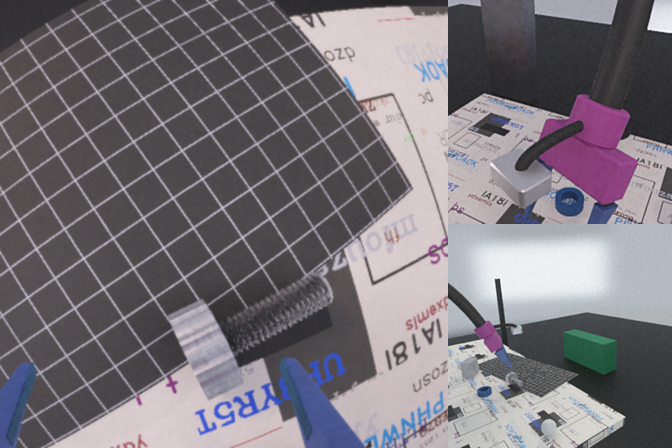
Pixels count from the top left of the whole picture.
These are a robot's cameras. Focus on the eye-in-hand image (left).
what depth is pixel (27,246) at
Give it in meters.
0.188m
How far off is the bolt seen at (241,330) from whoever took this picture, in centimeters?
17.5cm
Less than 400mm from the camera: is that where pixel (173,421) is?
yes
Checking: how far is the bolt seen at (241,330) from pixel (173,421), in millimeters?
75mm
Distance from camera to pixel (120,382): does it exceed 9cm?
yes
